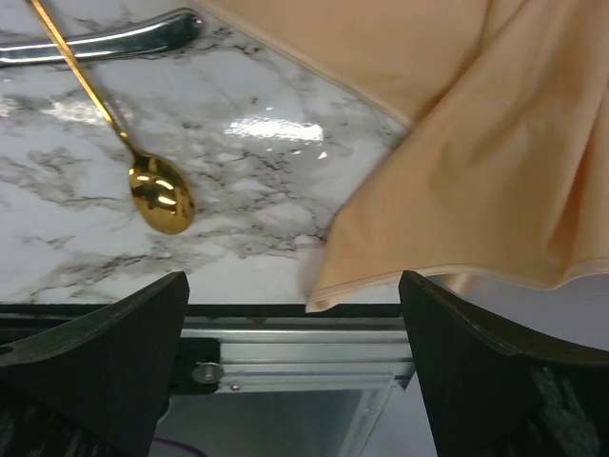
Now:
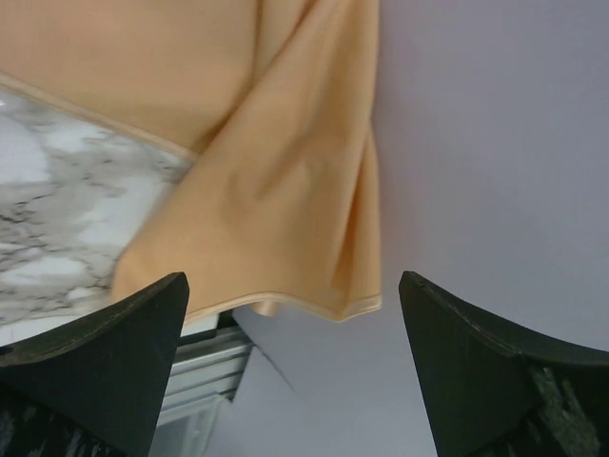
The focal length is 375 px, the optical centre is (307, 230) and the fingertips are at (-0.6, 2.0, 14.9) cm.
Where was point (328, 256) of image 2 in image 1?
[544, 221]
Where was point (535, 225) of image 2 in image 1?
out of view
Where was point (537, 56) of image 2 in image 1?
out of view
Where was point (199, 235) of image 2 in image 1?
[407, 200]
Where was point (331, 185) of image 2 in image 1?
[556, 145]
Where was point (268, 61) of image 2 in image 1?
[497, 29]
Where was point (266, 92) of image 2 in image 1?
[491, 60]
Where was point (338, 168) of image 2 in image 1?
[566, 126]
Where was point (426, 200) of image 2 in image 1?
out of view
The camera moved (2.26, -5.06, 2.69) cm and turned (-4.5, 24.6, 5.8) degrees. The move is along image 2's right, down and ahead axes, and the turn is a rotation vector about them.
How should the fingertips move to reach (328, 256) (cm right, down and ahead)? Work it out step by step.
Same point in image 1: (544, 221)
Lens distortion: small
Corrected for the turn = (544, 221) rotated by (4.5, -24.6, -5.8) degrees = (356, 181)
Shift in y = 181 - 256 = -75 px
Pixels from centre = 181 - 230 = -49 px
Depth = (focal length × move down - pixels from centre × move ahead) / shift = (375 × (-5.06) - (-49) × 2.69) / (-75) = (-1897.5 - (-131.81)) / (-75) = -1765.69 / (-75) = 23.5 cm
Right of the camera = (x - centre x) × depth / focal length = (328 - 307) × 23.5 / 375 = 1.3 cm
Down from the camera = (y - centre y) × depth / focal length = (256 - 230) × 23.5 / 375 = 1.6 cm
Offset = (right, down, depth) - fingertips = (1.3, 1.6, 23.5) - (-0.6, 2.0, 14.9) = (1.9, -0.4, 8.6) cm
Between the fingers? no
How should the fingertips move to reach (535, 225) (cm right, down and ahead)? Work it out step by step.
Same point in image 1: out of view, so can't triangulate
Depth ≈ 14.8 cm
Right of the camera = (x - centre x) × depth / focal length = (535 - 307) × 14.8 / 375 = 9.0 cm
Down from the camera = (y - centre y) × depth / focal length = (225 - 230) × 14.8 / 375 = -0.2 cm
Offset = (right, down, depth) - fingertips = (9.0, -0.2, 14.8) - (-0.6, 2.0, 14.9) = (9.6, -2.2, -0.1) cm
Between the fingers? no
